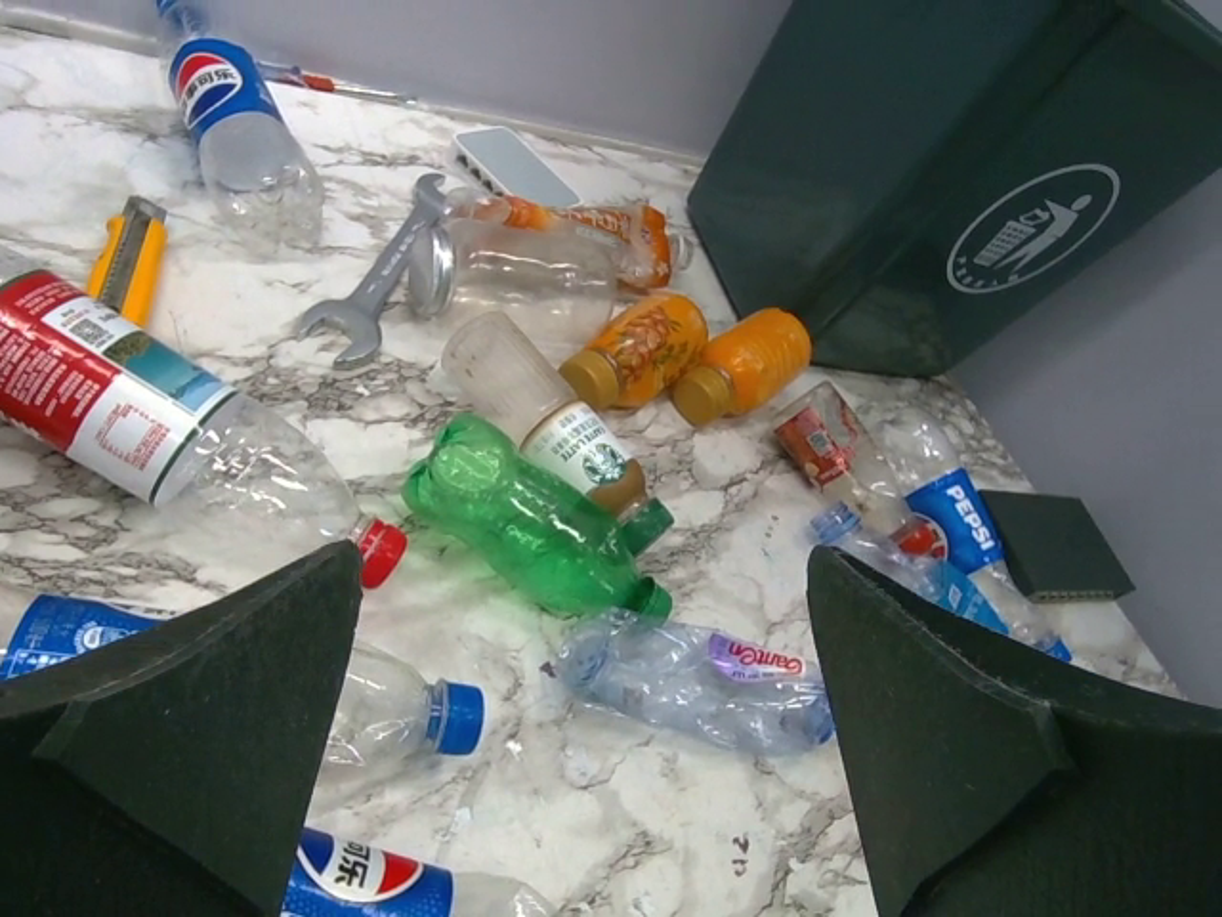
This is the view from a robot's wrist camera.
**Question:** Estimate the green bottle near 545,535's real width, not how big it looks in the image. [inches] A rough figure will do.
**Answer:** Maybe 2 in.

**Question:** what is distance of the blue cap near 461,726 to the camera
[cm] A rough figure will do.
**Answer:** 32 cm, roughly.

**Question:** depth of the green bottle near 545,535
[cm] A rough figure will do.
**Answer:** Approximately 39 cm.

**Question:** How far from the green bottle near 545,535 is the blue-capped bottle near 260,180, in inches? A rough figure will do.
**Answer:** roughly 11 in

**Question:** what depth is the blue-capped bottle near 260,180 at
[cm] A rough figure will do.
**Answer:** Its depth is about 45 cm.

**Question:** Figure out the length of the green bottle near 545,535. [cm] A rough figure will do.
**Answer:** Somewhere around 15 cm.

